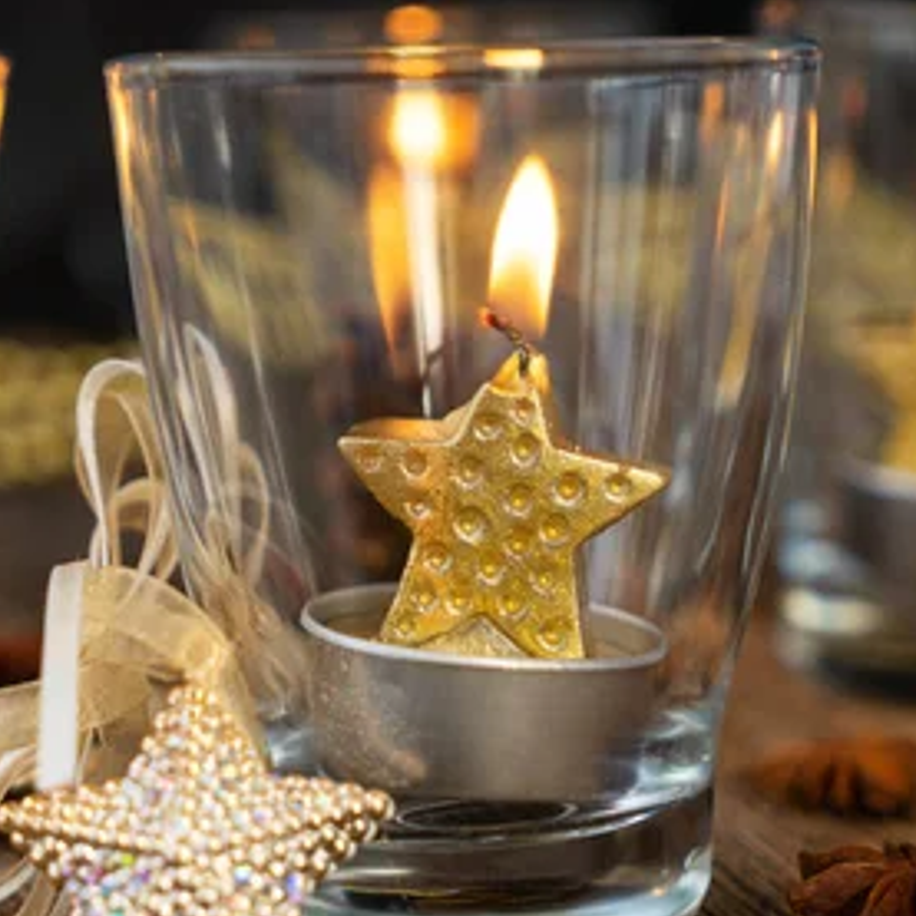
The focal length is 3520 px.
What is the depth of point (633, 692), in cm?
36.0
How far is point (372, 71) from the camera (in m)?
0.348
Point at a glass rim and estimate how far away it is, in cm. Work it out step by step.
Pixel: (474, 57)
Edges: (104, 71), (818, 51)
Apparent size = √((818 − 104)² + (71 − 51)²) = 714 px
True size ≈ 7.1 cm
Distance from the camera = focal length × true size / apparent size = 3520 × 7.1 / 714 = 35.0 cm
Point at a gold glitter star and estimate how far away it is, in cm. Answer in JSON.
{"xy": [190, 871], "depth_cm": 34.6}
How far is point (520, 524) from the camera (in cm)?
35.7
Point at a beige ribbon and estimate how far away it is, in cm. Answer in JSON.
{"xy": [84, 712], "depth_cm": 37.4}
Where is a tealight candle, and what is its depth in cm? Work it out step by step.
Pixel: (484, 580)
Edges: (458, 791), (537, 163)
Apparent size = √((537 − 458)² + (791 − 163)²) = 633 px
True size ≈ 6.4 cm
Distance from the camera = focal length × true size / apparent size = 3520 × 6.4 / 633 = 35.6 cm
